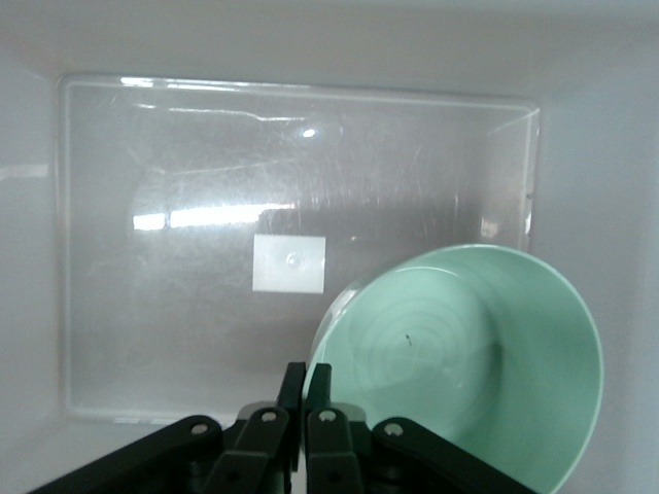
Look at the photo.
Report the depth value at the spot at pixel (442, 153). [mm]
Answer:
about 252 mm
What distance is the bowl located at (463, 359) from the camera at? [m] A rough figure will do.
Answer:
about 0.21 m
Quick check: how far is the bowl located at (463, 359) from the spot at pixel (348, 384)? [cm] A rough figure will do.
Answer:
about 6 cm
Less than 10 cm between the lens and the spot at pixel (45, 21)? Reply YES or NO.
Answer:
NO
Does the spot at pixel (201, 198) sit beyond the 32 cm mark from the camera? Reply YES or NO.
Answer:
NO
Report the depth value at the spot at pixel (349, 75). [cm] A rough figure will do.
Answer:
about 23 cm
